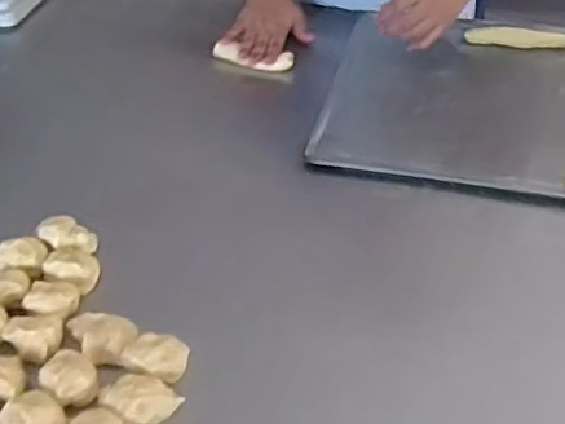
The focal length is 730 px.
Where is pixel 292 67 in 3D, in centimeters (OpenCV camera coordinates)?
(1.5, -20.0, 100.7)

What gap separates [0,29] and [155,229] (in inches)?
21.04

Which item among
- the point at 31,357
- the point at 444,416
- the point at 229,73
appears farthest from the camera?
the point at 229,73

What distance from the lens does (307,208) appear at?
32.41 inches

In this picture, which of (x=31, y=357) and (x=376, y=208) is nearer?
(x=31, y=357)

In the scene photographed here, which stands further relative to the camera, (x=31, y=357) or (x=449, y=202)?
(x=449, y=202)

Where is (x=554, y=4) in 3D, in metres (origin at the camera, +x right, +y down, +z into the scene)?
(0.992, -0.757, 2.590)

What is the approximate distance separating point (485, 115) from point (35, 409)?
622 mm

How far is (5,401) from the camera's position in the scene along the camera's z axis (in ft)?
2.205

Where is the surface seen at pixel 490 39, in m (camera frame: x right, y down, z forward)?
(0.294, -0.243, 1.008)

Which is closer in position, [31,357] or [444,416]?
[444,416]

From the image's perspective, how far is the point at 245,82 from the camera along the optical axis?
977 mm

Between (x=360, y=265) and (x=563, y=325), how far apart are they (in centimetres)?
20.4

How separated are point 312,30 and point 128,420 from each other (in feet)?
2.046

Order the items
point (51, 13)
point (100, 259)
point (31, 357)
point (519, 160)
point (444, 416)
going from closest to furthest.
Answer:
point (444, 416)
point (31, 357)
point (100, 259)
point (519, 160)
point (51, 13)

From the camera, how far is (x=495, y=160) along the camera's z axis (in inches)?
34.86

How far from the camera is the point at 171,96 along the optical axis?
93.3cm

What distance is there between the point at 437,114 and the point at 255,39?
0.282 metres

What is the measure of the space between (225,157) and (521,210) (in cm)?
34.4

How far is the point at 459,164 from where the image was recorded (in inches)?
34.74

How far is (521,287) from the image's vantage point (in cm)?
71.6

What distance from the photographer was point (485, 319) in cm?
68.8

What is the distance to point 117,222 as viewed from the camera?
82.4 centimetres
